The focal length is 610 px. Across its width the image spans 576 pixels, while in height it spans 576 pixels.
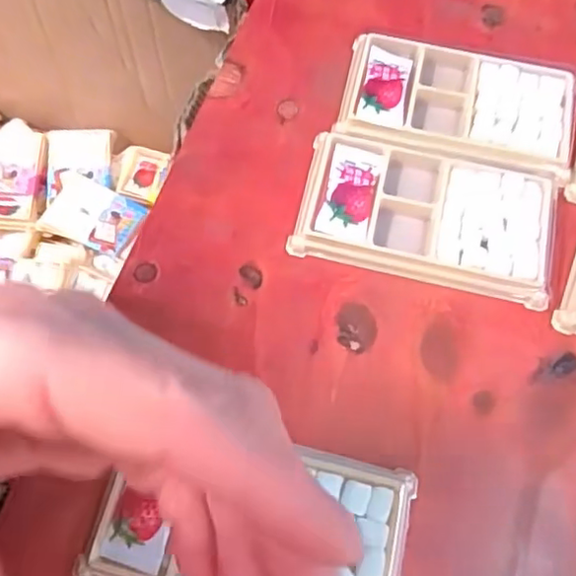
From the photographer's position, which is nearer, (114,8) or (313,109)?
(313,109)

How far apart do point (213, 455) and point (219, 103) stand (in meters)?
0.310

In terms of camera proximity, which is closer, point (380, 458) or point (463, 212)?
point (380, 458)

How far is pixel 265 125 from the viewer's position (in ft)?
1.212

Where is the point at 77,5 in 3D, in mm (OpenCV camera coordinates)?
(-211, -283, 610)

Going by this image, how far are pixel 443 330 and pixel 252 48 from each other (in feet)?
0.714

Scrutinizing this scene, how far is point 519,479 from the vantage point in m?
0.287

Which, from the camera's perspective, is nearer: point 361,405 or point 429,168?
point 361,405

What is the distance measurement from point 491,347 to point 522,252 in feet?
0.180

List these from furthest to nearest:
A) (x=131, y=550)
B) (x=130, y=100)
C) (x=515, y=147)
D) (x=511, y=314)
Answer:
(x=130, y=100) > (x=515, y=147) > (x=511, y=314) > (x=131, y=550)

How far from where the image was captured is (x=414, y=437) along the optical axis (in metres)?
0.295

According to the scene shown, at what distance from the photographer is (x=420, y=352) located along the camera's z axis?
31.2cm

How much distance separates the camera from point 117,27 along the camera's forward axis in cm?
61.8

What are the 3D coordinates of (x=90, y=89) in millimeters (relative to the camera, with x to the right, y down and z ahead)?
(-229, -230, 704)

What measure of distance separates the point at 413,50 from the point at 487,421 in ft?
0.766

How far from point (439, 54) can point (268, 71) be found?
0.108 meters

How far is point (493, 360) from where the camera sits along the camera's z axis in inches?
12.30

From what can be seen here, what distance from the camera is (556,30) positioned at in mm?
422

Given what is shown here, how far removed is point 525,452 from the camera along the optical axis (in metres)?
0.294

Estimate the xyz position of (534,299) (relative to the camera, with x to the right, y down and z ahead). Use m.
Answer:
(0.129, 0.006, 0.323)

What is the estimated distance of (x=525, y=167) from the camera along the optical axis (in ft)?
1.157

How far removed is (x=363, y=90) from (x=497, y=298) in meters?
0.146

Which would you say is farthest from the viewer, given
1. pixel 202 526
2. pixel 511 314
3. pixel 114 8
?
pixel 114 8
